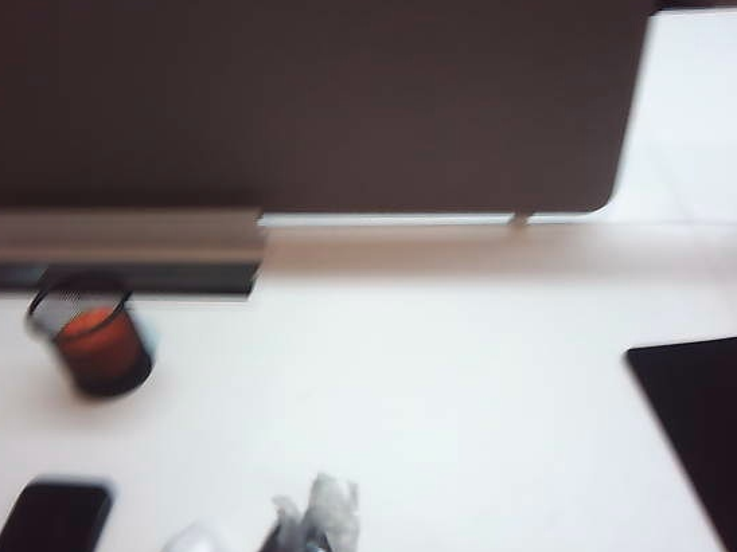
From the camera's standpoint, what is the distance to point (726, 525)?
0.467m

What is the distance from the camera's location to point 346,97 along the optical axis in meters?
0.653

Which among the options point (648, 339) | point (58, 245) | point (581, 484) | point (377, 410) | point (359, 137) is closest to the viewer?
point (581, 484)

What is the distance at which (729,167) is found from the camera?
2.731 ft

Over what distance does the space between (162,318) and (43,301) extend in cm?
13.4

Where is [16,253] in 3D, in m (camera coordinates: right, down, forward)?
(-0.463, -0.030, 0.801)

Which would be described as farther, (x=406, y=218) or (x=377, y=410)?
(x=406, y=218)

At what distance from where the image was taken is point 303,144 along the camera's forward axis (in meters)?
0.698

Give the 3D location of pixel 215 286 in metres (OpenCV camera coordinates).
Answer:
(-0.181, 0.013, 0.722)

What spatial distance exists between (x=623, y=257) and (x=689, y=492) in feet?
0.967

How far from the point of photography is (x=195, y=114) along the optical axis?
2.235ft

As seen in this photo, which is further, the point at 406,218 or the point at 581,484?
the point at 406,218

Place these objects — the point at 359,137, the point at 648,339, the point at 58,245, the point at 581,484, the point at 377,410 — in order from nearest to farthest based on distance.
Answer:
the point at 581,484, the point at 377,410, the point at 648,339, the point at 359,137, the point at 58,245

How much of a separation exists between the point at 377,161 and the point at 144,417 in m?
0.371

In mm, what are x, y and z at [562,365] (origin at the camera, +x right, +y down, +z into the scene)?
(188, 88, 596)

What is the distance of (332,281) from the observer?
71.5 cm

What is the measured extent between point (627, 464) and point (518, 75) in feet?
1.249

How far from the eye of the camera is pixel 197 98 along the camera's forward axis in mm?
667

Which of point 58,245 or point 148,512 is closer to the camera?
point 148,512

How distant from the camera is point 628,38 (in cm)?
59.1

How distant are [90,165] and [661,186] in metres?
0.722

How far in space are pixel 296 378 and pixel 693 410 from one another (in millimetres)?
364

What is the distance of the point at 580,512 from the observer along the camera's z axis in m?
0.484
